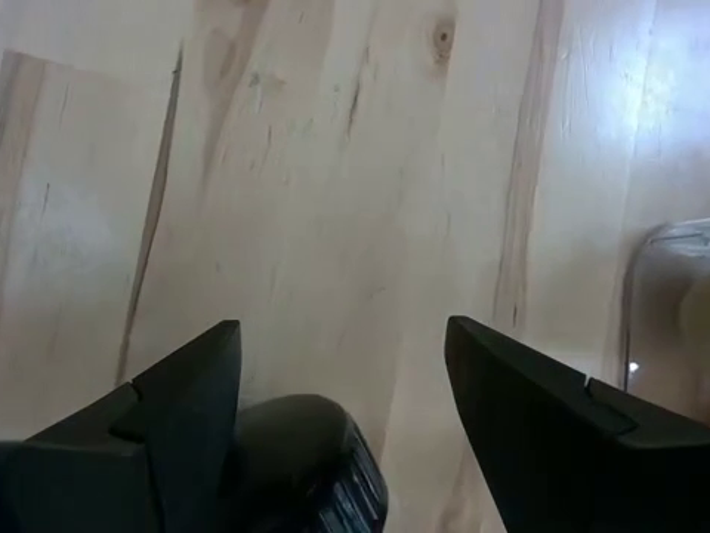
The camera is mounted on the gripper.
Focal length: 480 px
Measured from the camera, point (21, 40) is 11.9 centimeters away.
Between point (638, 356) and point (369, 236), the lens is nearest to point (369, 236).
The scene depth at point (191, 490) is 7.2 centimeters.
Of the two, point (539, 363) and point (408, 335), the one nearest the camera is point (539, 363).
The range from the camera to point (469, 99) is 17.2 centimeters.
The distance from point (638, 356) to point (539, 363) is 14.0 centimeters.
